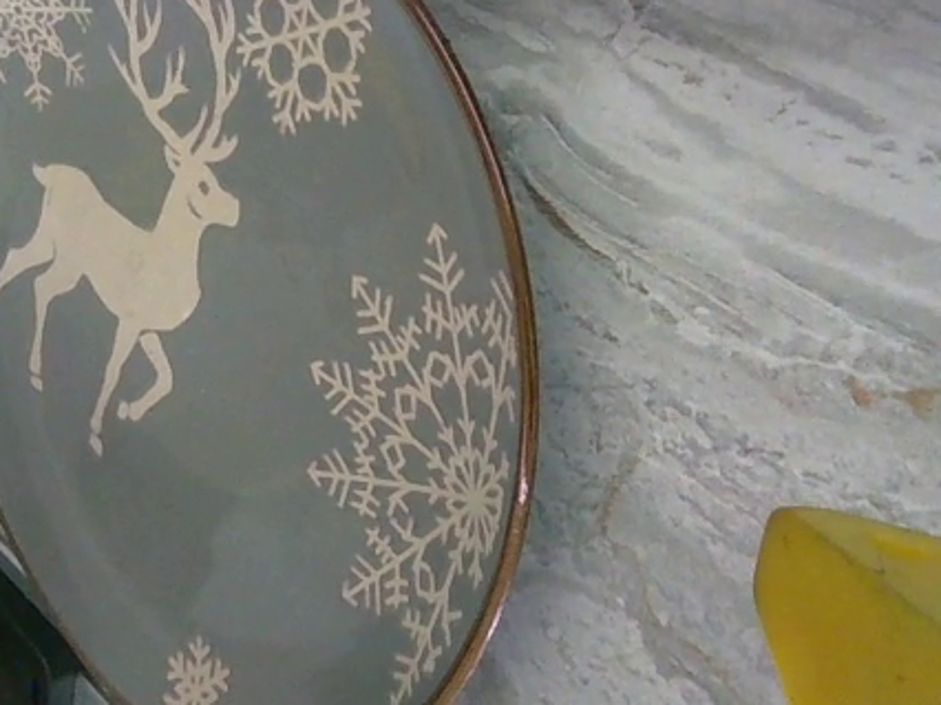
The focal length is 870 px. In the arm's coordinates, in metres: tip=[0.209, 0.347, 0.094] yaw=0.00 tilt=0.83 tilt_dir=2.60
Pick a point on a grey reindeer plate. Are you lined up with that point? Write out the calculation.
Grey reindeer plate: at (239, 299)
Spot straight below the gripper: (668, 412)
Gap right in the image ≈ -0.099 m
Gap up in the image ≈ 0.014 m
Image right, in the arm's axes = (cos(yaw), sin(yaw)) = (cos(0.00), sin(0.00)) = (1.000, 0.000)
Image up, in the arm's axes = (-sin(yaw), cos(yaw)) = (0.000, 1.000)
Move = gap right · image right + gap up · image up = -0.099 · (1.000, 0.000) + 0.014 · (0.000, 1.000) = (-0.099, 0.014) m
Target = tip + move = (0.209, 0.347) + (-0.099, 0.014) = (0.110, 0.361) m
Length of the move = √((-0.099)² + 0.014²) = 0.100 m
Lined up (within 0.02 m)? 0.100 ≥ 0.02, so no
